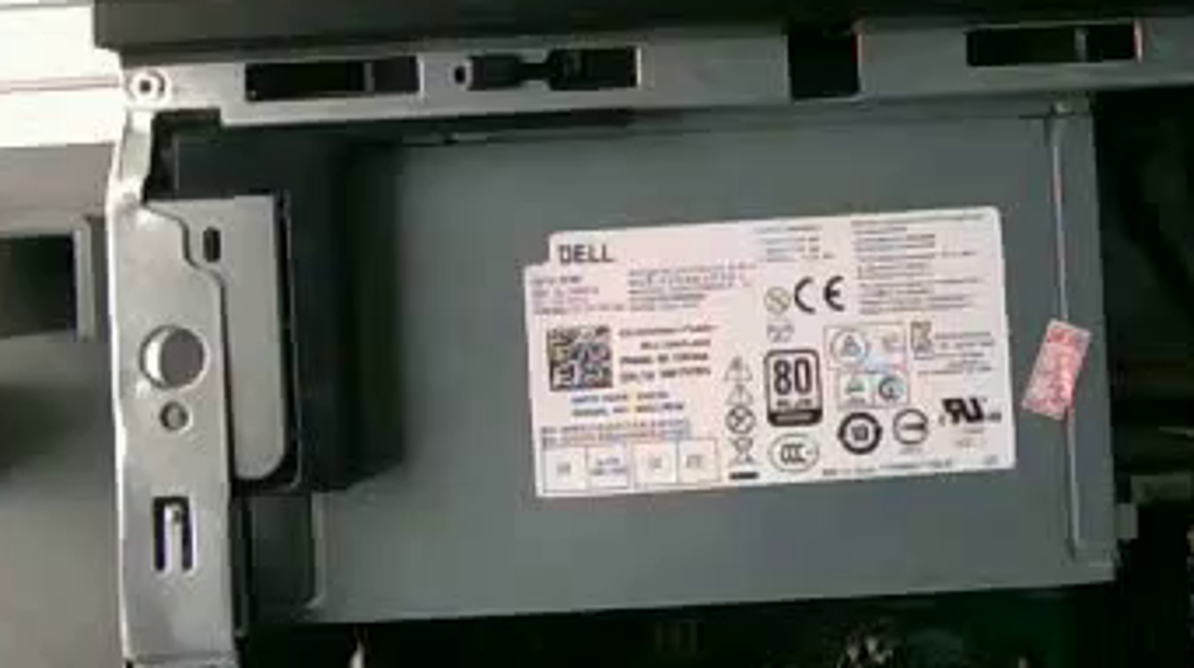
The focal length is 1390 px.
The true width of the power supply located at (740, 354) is 10.3 cm.
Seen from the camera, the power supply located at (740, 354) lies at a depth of 22.2 cm.
